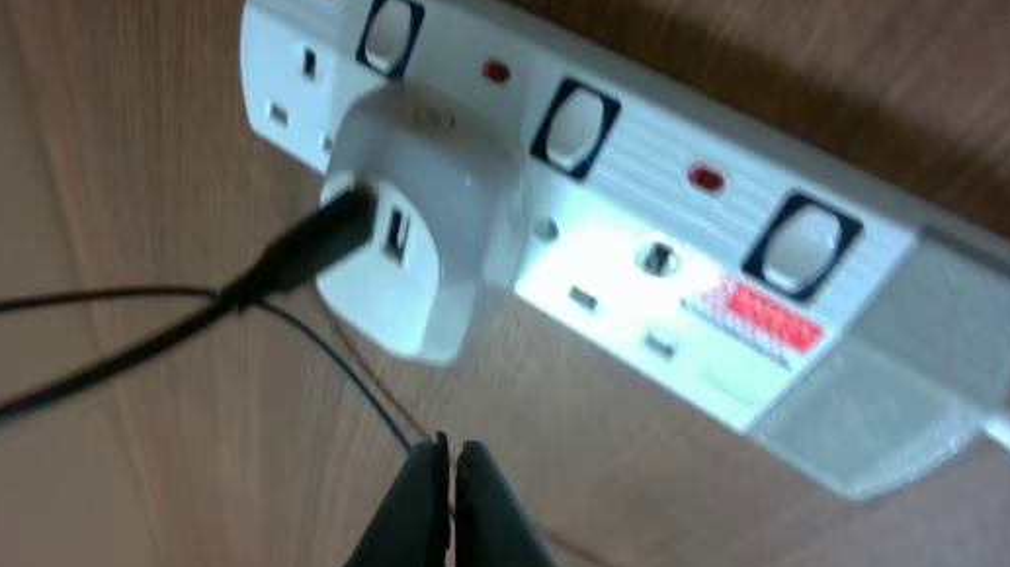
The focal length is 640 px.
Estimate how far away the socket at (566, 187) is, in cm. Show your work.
Actual span ≈ 20.5 cm
Edge pixels: (242, 25), (998, 404)
Apparent span = √((998 - 242)² + (404 - 25)²) = 846 px
Distance from the camera = focal length · actual span / apparent span = 640 · 20.5 / 846 = 15.5 cm
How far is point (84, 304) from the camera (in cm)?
47.5
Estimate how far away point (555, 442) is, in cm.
24.4
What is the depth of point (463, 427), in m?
0.274
